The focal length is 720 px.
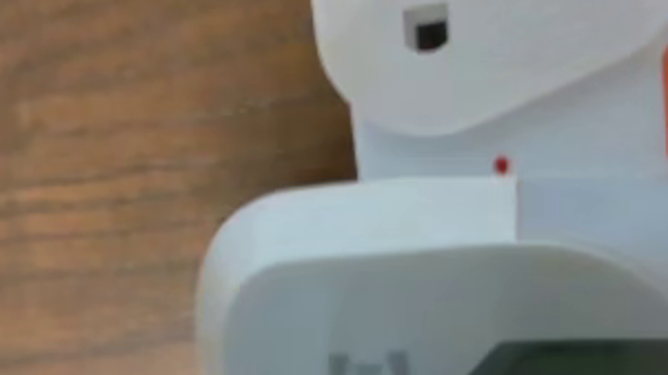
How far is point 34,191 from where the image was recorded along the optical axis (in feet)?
0.506

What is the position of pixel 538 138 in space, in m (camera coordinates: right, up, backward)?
(0.028, 0.006, -0.099)

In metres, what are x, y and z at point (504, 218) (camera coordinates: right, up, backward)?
(0.017, -0.003, -0.072)

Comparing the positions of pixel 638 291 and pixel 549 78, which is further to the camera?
pixel 549 78

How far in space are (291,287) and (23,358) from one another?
0.107 m

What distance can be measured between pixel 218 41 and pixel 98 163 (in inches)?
1.42

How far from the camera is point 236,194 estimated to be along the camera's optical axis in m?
0.141

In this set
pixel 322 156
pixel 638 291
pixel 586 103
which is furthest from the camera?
pixel 322 156

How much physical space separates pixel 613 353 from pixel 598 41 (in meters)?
0.048

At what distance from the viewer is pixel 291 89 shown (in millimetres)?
137

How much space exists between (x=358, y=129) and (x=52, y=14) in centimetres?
7.9

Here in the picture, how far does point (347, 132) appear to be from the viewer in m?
0.134

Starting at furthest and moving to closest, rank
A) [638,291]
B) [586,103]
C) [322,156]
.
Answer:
[322,156]
[586,103]
[638,291]

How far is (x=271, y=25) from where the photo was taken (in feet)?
0.450

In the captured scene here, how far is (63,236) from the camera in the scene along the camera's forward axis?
153 mm

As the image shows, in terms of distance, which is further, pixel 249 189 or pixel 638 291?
pixel 249 189

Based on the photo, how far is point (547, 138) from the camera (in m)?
0.098

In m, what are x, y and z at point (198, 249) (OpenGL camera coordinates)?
(-0.027, -0.013, -0.144)

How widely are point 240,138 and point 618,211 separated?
0.084 metres

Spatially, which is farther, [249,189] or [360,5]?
[249,189]

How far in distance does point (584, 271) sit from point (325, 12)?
0.056 m

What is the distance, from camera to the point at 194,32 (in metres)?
0.141

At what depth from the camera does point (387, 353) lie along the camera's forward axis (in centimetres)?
7.4
